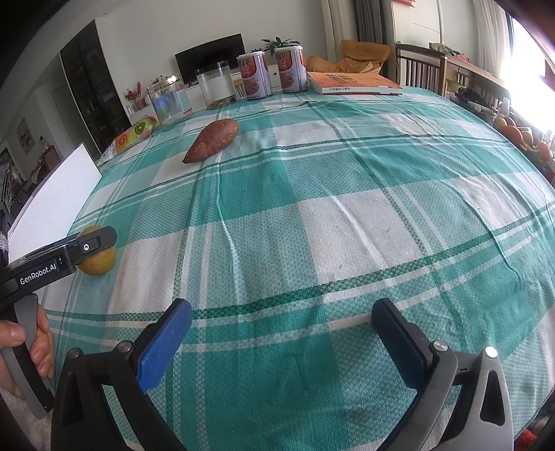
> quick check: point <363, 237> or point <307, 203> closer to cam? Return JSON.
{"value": "point <363, 237>"}
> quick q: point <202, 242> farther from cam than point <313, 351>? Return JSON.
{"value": true}
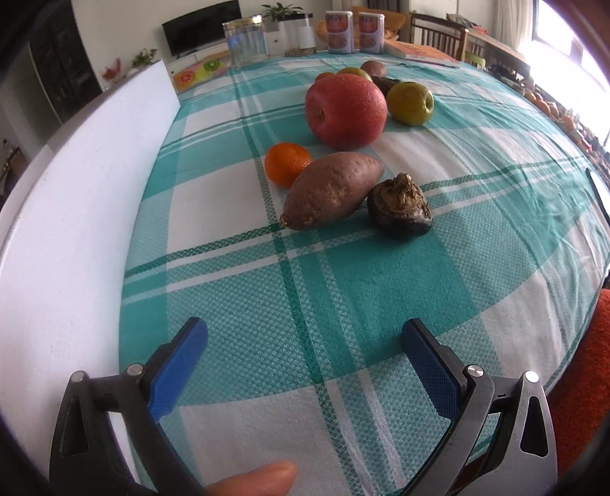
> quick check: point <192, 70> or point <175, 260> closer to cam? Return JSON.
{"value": "point <175, 260>"}
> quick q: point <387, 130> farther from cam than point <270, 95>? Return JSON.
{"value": false}
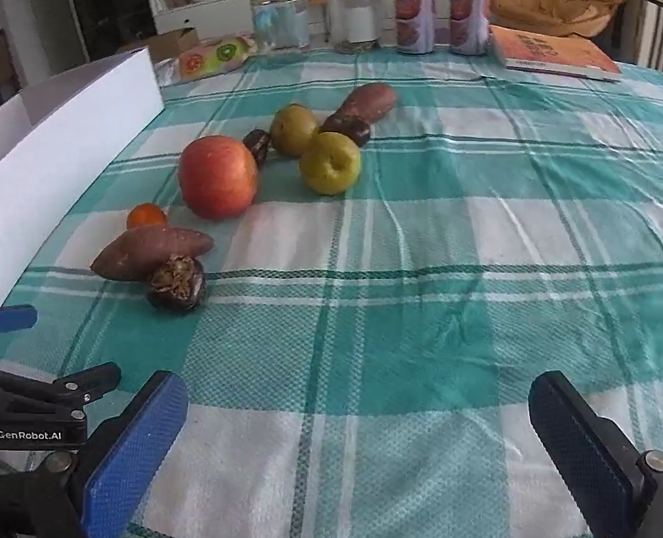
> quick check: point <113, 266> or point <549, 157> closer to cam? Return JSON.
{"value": "point <113, 266>"}
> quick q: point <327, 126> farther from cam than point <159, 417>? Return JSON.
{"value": true}
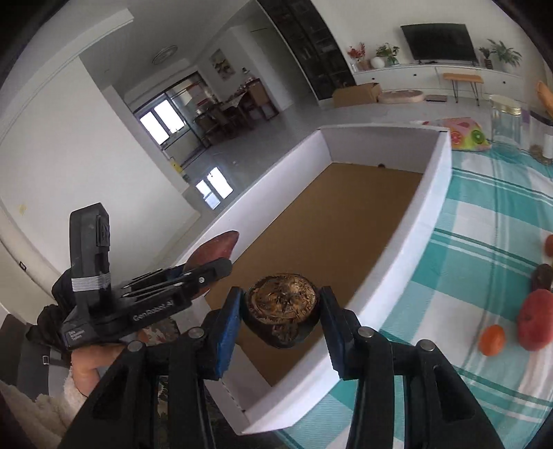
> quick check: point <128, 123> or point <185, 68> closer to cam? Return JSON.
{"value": "point <128, 123>"}
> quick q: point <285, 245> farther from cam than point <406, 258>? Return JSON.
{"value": true}
